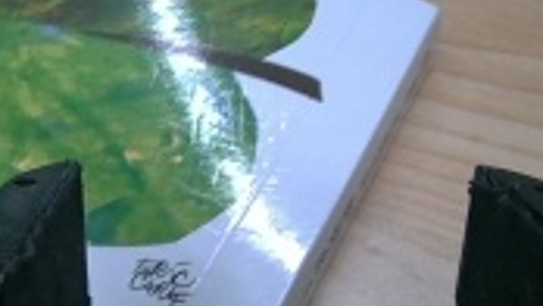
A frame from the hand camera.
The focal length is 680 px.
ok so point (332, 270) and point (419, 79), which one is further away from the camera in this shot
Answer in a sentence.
Comparing point (419, 79) and point (332, 270), the more distant object is point (419, 79).
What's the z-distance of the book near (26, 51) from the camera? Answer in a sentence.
In camera coordinates, the book near (26, 51) has a depth of 15.8 cm.
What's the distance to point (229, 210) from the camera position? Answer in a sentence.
Point (229, 210) appears at a camera distance of 12.9 cm.
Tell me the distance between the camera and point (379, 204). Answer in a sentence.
The image puts point (379, 204) at a depth of 15.4 cm.
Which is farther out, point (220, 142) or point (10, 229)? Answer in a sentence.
Comparing point (220, 142) with point (10, 229), the object at greater depth is point (220, 142).
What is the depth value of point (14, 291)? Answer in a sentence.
The camera sees point (14, 291) at a depth of 7.0 cm.
